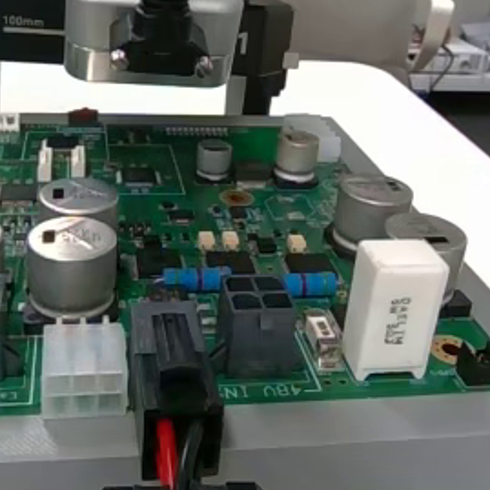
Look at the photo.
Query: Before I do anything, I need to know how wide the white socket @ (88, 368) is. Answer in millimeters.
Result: 14
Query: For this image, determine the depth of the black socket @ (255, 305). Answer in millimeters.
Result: 131
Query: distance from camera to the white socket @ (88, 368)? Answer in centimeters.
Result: 11.7
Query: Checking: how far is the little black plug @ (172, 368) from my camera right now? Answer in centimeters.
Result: 11.5
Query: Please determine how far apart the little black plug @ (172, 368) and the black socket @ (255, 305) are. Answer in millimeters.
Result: 23
